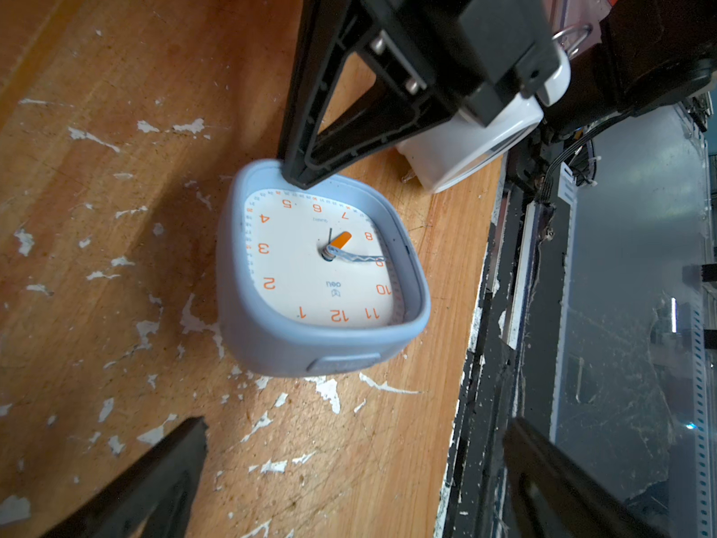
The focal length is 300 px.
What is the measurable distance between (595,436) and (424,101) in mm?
366

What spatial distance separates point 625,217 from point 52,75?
57.3cm

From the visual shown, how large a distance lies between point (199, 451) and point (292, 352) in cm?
3.9

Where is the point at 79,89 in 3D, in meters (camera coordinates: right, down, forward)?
(-0.136, -0.082, 0.141)

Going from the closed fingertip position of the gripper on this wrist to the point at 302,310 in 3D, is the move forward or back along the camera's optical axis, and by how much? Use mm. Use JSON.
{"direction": "forward", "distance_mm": 26}

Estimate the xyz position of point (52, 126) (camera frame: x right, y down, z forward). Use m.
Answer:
(-0.143, -0.062, 0.135)

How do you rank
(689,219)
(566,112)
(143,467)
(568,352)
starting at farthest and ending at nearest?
(689,219)
(568,352)
(566,112)
(143,467)

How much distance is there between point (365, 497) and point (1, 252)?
0.718 ft

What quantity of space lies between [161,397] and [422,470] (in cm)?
17.1

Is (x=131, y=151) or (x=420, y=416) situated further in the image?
(x=420, y=416)

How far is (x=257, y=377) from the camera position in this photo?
0.168 m

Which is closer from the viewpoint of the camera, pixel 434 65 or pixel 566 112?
pixel 434 65

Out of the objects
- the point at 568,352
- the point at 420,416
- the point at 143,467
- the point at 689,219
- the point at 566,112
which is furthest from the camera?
the point at 689,219

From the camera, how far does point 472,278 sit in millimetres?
259

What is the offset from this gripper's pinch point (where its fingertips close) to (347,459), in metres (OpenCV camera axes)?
(-0.004, 0.062, 0.091)

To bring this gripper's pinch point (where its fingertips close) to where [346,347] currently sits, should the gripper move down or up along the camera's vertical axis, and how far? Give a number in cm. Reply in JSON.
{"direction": "up", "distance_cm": 2.1}

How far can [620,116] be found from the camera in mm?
282

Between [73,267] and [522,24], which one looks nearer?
[522,24]

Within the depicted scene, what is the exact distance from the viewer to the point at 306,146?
138 millimetres

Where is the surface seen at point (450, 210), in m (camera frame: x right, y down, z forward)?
(0.077, -0.046, 0.255)

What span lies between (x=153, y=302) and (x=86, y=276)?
0.096ft

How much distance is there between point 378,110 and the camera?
0.145 m

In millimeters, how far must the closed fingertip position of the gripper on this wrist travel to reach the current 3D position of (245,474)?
100

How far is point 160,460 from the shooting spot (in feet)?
0.247

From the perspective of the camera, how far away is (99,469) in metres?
0.132

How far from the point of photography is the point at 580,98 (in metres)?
0.280

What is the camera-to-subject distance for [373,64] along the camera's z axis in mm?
114
